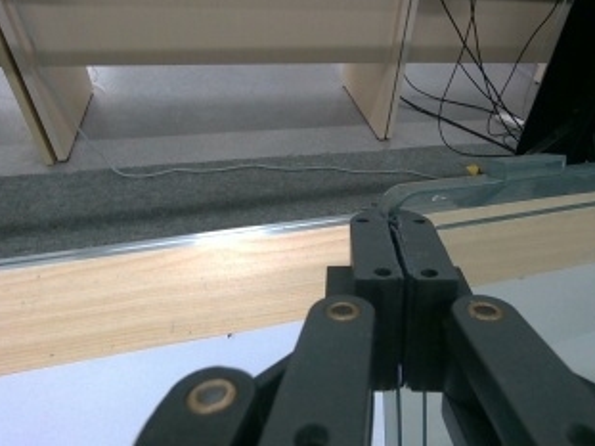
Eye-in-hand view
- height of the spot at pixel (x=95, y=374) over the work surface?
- approx. 2.0 centimeters
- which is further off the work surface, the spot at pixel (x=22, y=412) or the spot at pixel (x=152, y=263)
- the spot at pixel (x=22, y=412)
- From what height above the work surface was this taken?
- approx. 23.2 centimeters
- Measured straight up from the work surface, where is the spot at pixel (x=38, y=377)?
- approx. 2.0 centimeters
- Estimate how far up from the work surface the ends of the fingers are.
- approx. 15.5 centimeters
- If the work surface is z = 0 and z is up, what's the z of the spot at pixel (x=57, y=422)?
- approx. 2.1 centimeters
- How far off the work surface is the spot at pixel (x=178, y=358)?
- approx. 1.9 centimeters
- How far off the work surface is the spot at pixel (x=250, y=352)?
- approx. 2.0 centimeters
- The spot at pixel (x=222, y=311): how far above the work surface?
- approx. 0.0 centimeters
